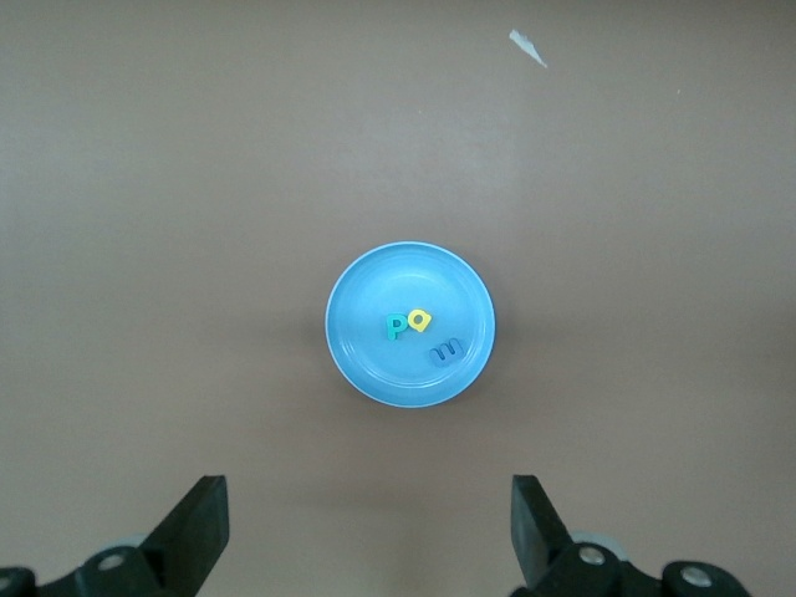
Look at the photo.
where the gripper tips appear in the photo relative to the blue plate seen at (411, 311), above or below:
Below
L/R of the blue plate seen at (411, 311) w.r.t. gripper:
Right
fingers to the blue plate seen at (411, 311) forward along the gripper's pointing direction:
41.7 centimetres
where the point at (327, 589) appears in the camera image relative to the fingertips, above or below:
Below
